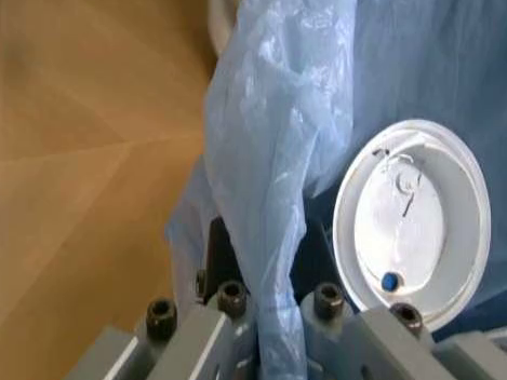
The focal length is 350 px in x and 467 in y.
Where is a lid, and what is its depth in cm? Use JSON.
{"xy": [412, 208], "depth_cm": 19.8}
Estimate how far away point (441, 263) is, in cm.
19.8
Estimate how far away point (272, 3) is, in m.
0.111
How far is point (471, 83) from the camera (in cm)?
18.1
